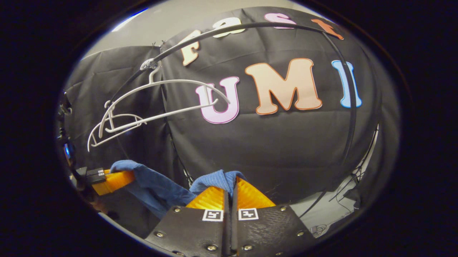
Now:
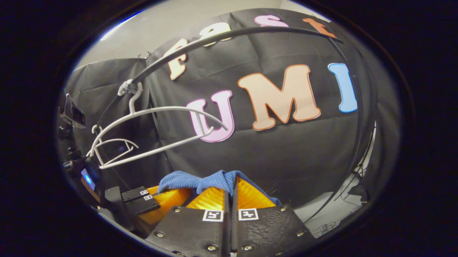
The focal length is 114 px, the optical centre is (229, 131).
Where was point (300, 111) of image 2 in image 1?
[302, 100]
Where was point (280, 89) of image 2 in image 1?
[284, 78]
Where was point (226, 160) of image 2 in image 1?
[229, 142]
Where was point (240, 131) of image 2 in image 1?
[244, 115]
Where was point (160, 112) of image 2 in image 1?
[170, 94]
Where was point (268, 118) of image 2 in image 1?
[271, 104]
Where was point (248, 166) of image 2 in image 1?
[249, 150]
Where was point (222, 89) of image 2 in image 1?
[230, 76]
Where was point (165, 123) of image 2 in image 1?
[174, 104]
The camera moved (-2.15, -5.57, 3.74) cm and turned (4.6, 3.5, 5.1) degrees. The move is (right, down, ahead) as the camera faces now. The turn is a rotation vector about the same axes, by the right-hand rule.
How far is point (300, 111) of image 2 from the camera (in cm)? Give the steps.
Same point in image 1: (302, 100)
Lens distortion: too large to triangulate
Depth ≈ 44.5 cm
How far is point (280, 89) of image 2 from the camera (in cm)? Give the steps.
Same point in image 1: (284, 78)
Lens distortion: too large to triangulate
Depth ≈ 44.7 cm
